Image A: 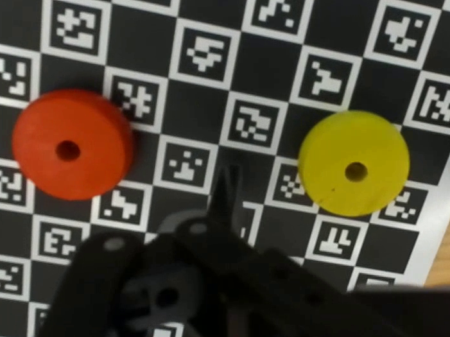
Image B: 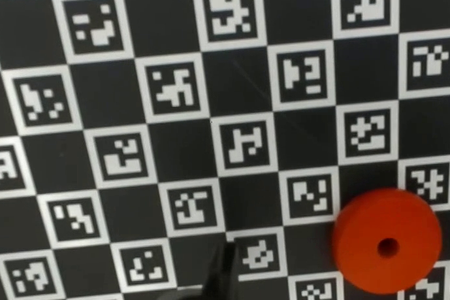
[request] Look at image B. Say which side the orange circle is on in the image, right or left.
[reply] right
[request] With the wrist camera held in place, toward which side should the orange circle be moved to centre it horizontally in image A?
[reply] right
